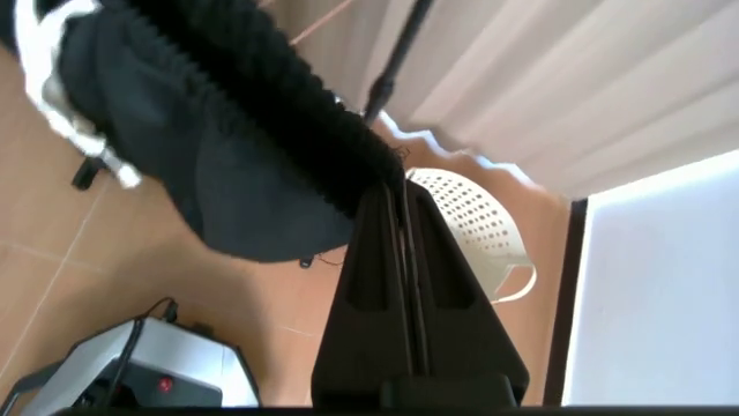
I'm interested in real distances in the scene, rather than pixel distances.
Prompt: What is the Euclidean distance between the spot at <329, 56> and the spot at <639, 220>?
Response: They're about 113.1 cm apart.

Prompt: What is the Euclidean distance between the spot at <32, 173> and the spot at <521, 84>?
Response: They're about 150.9 cm apart.

Prompt: What is the Euclidean distance between the spot at <606, 104> and the spot at <349, 54>?
Response: They're about 74.3 cm apart.

